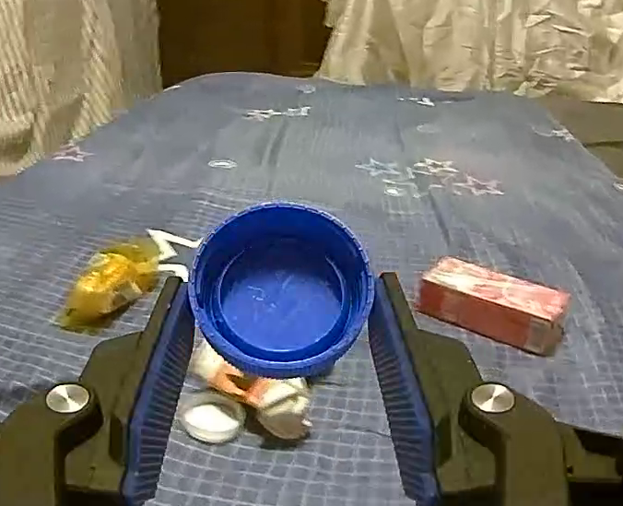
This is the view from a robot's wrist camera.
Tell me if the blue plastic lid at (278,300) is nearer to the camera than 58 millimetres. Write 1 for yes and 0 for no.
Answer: 0
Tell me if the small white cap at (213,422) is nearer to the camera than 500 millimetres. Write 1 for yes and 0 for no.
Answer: 1
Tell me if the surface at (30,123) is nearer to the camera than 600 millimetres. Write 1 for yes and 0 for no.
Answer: 0
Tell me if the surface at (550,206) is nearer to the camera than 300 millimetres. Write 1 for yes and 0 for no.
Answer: 0
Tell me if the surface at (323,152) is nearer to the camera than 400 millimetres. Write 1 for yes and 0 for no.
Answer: 0
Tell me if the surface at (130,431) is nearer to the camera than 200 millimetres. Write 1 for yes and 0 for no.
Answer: 1
